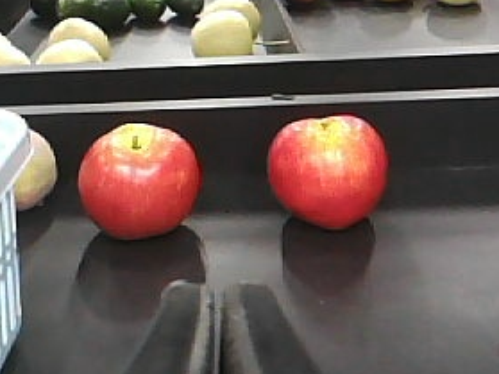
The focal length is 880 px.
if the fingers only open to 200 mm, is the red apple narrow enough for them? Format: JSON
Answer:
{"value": true}
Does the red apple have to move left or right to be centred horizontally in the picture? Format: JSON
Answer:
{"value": "left"}
